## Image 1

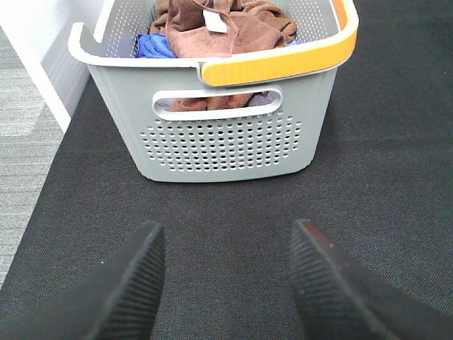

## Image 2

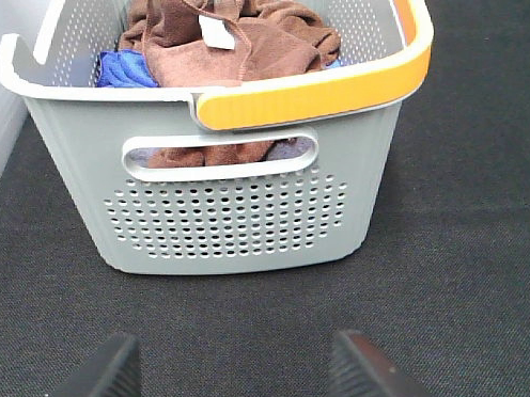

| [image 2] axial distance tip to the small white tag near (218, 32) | 39.8 cm. |
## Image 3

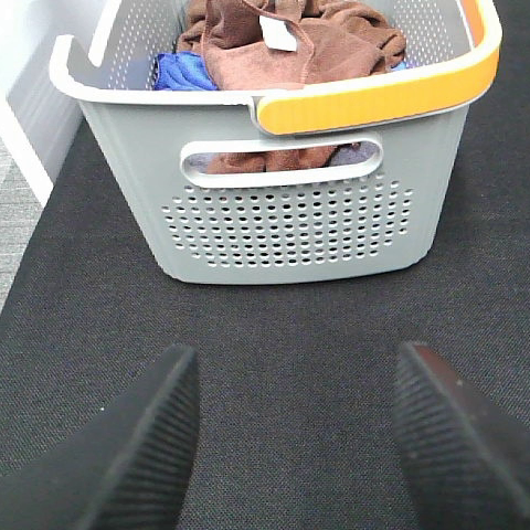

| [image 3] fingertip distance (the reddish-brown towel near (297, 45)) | 40.1 cm. |
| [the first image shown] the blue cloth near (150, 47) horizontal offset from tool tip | Left: 10.1 cm. |
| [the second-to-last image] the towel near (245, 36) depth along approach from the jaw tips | 40.8 cm. |
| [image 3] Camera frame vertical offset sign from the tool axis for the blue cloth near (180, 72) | Up. |
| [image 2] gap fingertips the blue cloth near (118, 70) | 43.6 cm. |
